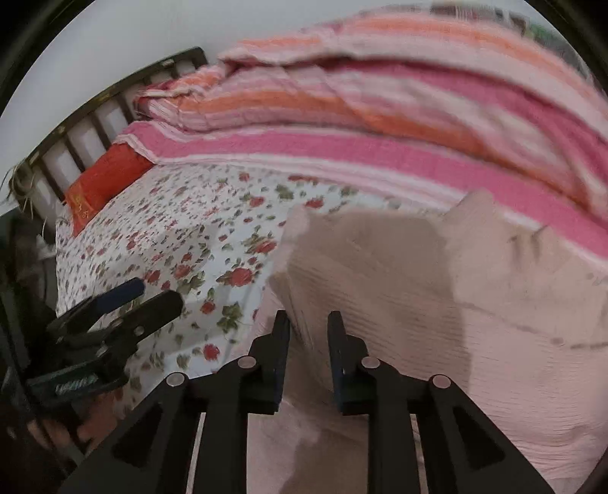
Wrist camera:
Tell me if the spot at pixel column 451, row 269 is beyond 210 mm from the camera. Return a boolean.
False
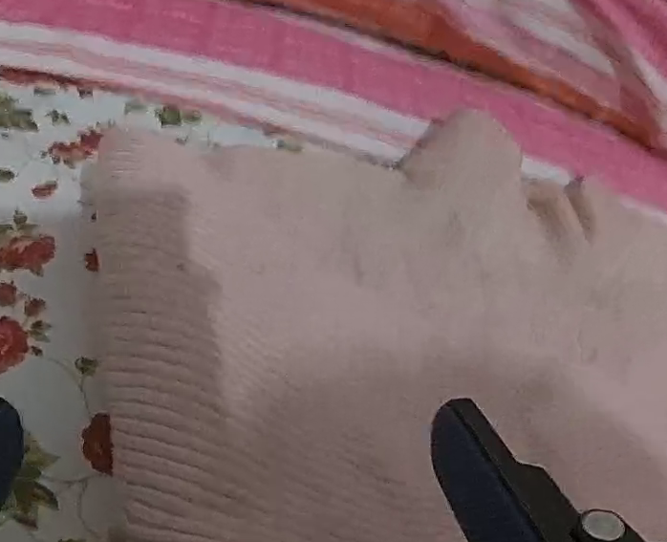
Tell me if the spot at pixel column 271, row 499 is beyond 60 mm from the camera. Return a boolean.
True
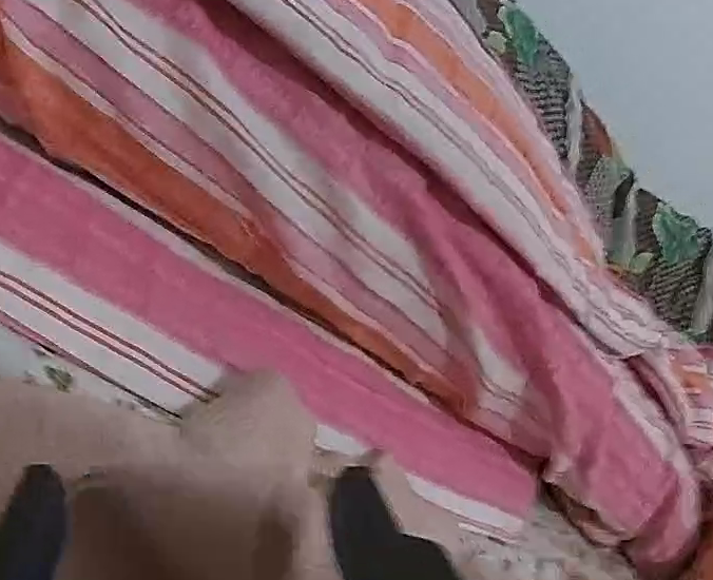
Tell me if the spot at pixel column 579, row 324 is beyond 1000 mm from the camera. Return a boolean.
False
